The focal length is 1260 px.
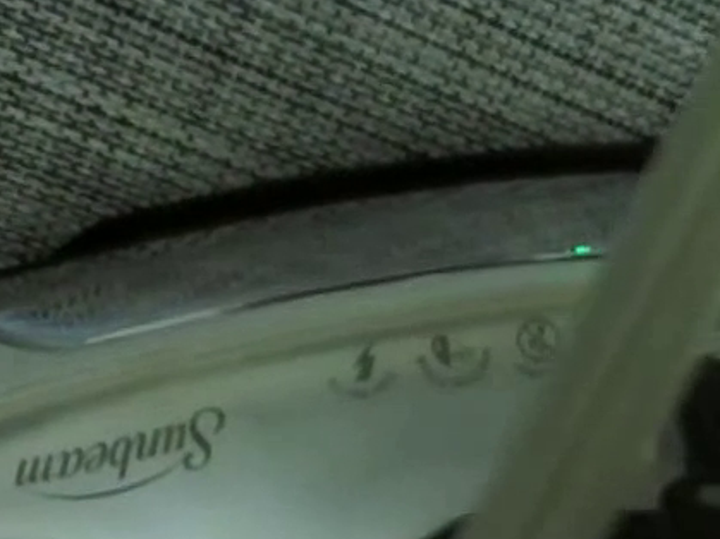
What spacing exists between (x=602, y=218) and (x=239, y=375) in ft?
0.198

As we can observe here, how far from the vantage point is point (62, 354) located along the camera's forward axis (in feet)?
0.616

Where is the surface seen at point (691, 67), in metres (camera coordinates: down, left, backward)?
(-0.033, -0.055, -0.205)

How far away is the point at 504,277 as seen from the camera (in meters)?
0.185

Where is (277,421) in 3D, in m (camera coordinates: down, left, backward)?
(0.022, 0.012, -0.185)

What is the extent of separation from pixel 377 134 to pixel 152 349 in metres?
0.052

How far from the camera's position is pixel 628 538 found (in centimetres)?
12.6

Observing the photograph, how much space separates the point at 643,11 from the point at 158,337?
91mm

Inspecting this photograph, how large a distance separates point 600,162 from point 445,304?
0.153 ft

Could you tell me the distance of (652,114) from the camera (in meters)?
0.209

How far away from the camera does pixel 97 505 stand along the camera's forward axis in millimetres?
186

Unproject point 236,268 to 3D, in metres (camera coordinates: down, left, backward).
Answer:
(0.000, 0.018, -0.194)

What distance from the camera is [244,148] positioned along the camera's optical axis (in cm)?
20.8

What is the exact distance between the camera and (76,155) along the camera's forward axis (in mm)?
207

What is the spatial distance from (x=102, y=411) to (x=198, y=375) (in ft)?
0.047

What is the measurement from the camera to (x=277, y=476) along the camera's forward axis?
18.5 cm

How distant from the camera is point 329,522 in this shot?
0.186m

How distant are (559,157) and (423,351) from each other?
0.048 m
